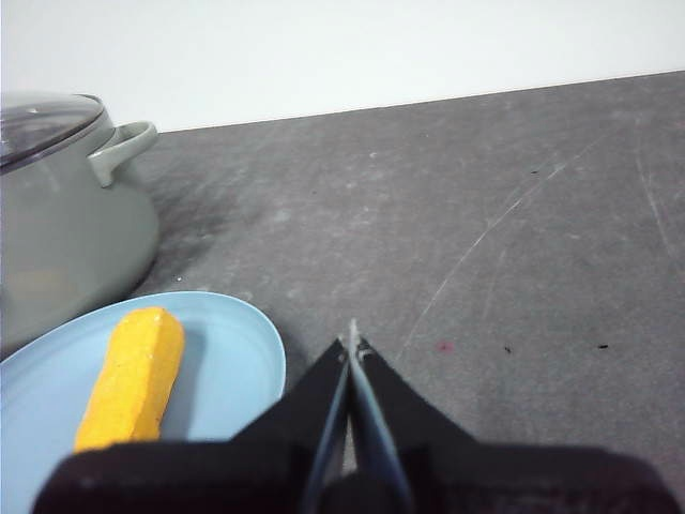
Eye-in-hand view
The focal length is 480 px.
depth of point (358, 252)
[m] 0.401
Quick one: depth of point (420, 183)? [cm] 49.2
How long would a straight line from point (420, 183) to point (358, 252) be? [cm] 13.2
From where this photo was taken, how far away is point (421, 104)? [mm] 719
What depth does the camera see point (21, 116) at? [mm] 434
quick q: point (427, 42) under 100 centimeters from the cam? yes
